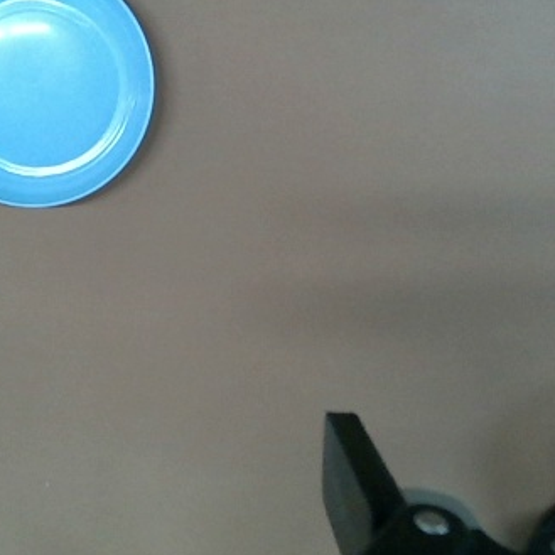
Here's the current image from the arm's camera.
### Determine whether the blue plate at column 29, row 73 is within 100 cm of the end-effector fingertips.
Yes

